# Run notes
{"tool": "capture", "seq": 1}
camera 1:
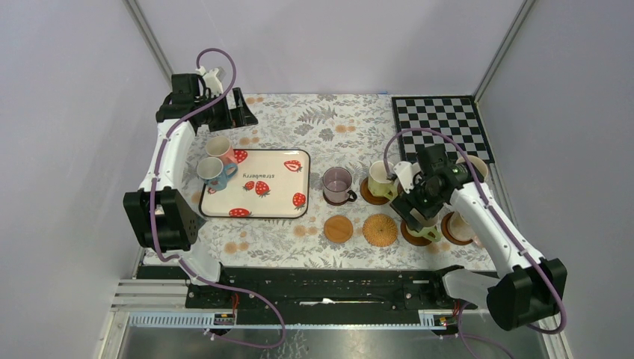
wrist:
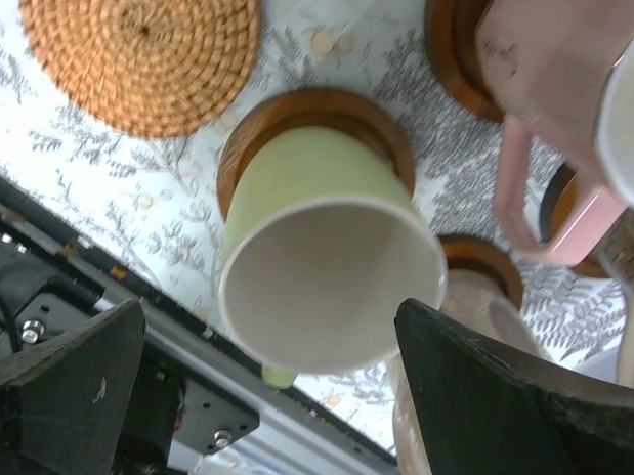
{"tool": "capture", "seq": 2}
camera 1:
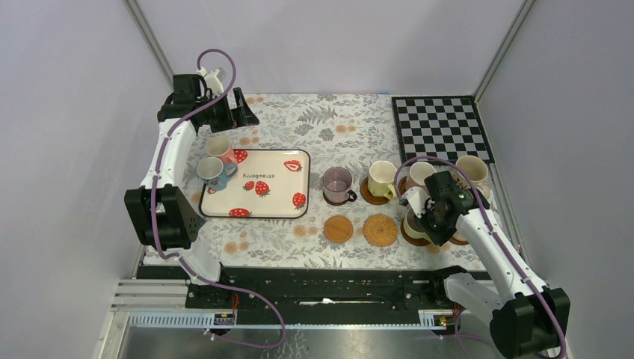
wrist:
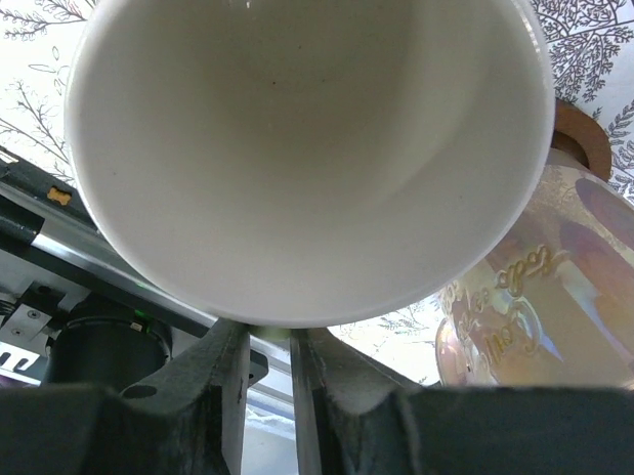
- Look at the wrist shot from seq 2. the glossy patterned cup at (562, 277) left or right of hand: right
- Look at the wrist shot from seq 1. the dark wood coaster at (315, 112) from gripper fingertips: 11.7 centimetres
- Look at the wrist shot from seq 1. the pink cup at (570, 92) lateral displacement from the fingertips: 8.6 centimetres right
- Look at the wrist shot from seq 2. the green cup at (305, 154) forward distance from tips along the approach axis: 2.1 centimetres
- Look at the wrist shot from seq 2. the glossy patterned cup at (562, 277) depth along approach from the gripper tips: 0.5 centimetres
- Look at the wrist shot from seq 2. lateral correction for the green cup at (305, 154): right
